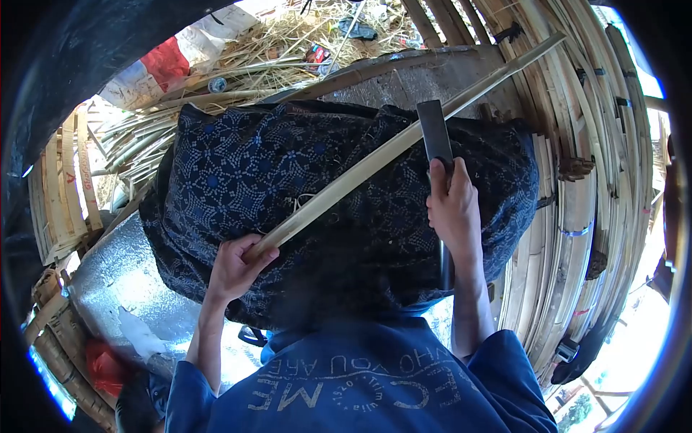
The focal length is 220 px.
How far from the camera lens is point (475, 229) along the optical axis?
9.36 inches

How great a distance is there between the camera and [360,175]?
288 mm

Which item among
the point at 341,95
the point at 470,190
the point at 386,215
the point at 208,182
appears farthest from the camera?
the point at 341,95

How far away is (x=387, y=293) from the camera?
342mm

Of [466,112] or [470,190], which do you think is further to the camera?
[466,112]

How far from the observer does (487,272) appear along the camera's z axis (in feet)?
1.023

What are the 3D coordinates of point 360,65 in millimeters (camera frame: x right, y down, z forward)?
(36, -307, 387)

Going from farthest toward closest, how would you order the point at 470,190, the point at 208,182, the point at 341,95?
the point at 341,95
the point at 208,182
the point at 470,190

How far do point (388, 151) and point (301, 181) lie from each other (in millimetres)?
129

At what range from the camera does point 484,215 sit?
26.9 centimetres

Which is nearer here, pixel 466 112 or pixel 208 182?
pixel 208 182

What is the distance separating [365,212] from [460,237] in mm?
144

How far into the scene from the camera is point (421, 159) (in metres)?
0.296

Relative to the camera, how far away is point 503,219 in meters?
0.262

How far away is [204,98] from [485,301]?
0.990m

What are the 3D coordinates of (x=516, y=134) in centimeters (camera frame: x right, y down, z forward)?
(30.6, -13.9, 28.2)

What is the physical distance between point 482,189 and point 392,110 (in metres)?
0.203

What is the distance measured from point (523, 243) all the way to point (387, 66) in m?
0.545

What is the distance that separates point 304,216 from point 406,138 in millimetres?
175

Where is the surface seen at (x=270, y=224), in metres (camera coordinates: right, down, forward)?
(-0.109, 0.016, 0.321)

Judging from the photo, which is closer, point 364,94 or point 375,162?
point 375,162

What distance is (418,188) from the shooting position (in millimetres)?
309

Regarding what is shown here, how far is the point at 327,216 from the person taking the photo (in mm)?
340
